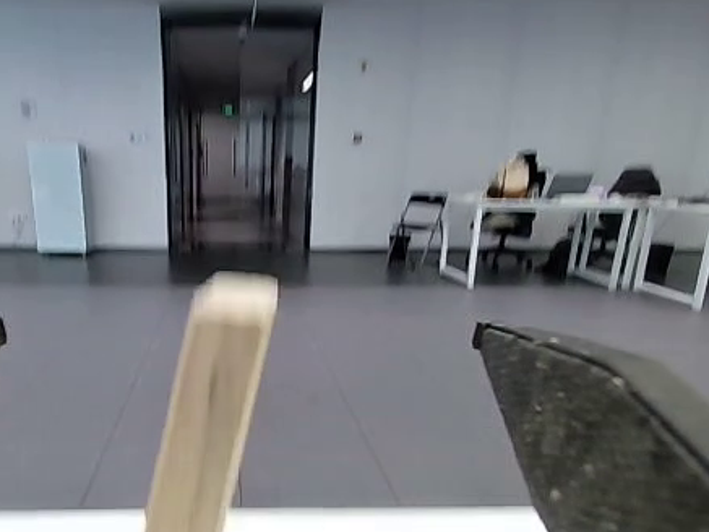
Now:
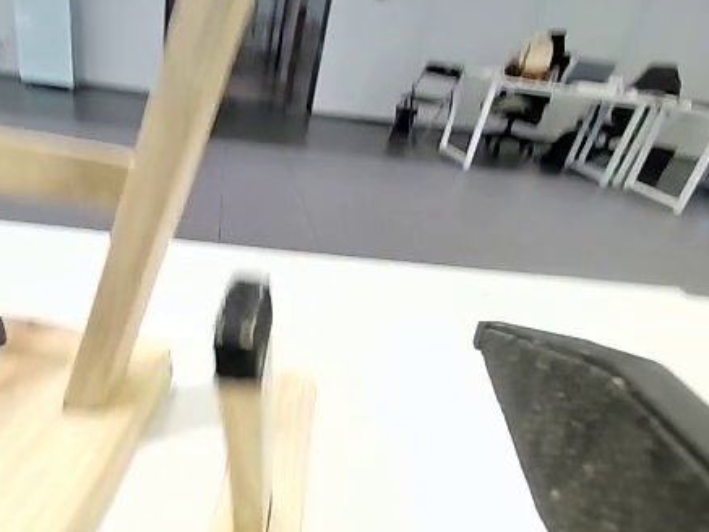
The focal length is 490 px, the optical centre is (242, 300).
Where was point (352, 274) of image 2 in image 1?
[401, 524]
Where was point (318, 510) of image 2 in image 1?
out of view
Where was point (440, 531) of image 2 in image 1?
out of view
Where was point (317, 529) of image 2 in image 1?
out of view
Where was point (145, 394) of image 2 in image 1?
out of view
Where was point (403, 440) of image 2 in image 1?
out of view
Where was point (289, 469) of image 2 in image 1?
out of view
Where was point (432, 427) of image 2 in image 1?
out of view
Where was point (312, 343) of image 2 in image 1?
out of view
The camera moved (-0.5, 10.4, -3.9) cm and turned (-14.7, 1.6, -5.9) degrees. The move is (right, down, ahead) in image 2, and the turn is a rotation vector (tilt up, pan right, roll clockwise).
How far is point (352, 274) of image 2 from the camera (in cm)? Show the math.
Match in image 1: (401, 524)
Lens distortion: small
Corrected for the turn = (401, 524) rotated by (14.7, -1.6, 5.9) degrees = (358, 397)
Shift in y = 397 - 274 = 123 px
Pixels from centre = 397 - 300 = 97 px
Depth = (focal length · move down - pixels from centre · move ahead) / shift = (490 · 10.4 - 97 · (-3.9)) / 123 = (5096 - (-378.3)) / 123 = 5474.3 / 123 = 44.5 cm
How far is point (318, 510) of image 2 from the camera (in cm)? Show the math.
Match in image 1: out of view, so can't triangulate
Estimated depth ≈ 22.4 cm
